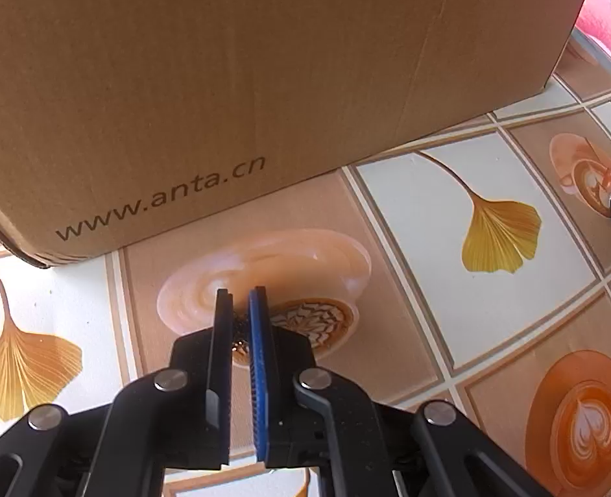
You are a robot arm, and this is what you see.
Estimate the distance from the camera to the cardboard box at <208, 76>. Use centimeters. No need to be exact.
9cm
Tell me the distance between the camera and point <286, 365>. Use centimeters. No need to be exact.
9cm
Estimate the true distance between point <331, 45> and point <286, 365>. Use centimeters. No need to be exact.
9cm
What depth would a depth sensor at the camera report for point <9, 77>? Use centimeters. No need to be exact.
6cm
